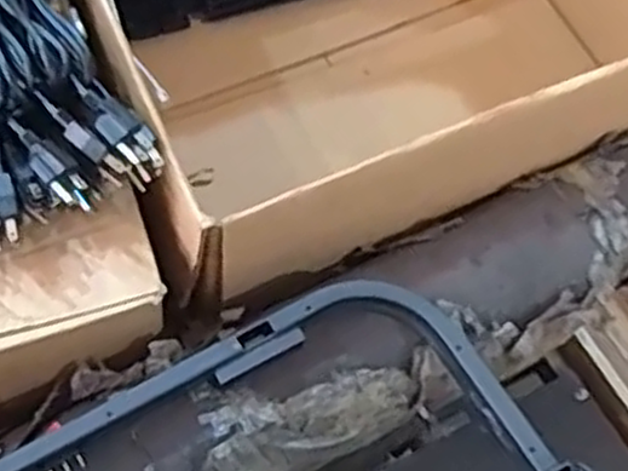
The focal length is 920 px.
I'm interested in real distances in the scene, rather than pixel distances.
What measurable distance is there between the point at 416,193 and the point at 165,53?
0.394 m

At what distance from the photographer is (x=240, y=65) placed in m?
1.020

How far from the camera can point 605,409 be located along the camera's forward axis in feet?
2.983

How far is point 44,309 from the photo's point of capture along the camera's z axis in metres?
0.636

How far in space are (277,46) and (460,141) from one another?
1.308 feet

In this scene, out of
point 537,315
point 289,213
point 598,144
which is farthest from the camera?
point 598,144

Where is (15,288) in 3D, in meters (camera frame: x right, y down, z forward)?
(-0.217, 0.039, 0.646)

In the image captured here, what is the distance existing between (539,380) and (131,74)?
50.0cm

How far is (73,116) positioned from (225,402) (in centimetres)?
23.4

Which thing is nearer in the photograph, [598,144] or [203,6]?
[598,144]

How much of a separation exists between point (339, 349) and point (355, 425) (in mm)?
56

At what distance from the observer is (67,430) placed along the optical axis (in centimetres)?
61.2

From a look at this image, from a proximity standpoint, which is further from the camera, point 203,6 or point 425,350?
point 203,6

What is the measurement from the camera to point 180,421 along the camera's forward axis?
2.155 feet

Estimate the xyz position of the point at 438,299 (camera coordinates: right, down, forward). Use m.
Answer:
(0.092, 0.049, 0.727)

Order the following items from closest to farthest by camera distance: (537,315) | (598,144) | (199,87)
1. (537,315)
2. (598,144)
3. (199,87)

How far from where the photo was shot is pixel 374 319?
2.298 ft

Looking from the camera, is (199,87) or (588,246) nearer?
(588,246)

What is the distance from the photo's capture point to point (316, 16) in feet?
3.472

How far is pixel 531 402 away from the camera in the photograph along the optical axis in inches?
36.76

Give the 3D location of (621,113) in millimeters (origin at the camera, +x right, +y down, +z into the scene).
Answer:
(243, -99, 800)

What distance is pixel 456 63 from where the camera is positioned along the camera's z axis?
3.451ft

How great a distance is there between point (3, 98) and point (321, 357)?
0.992 ft
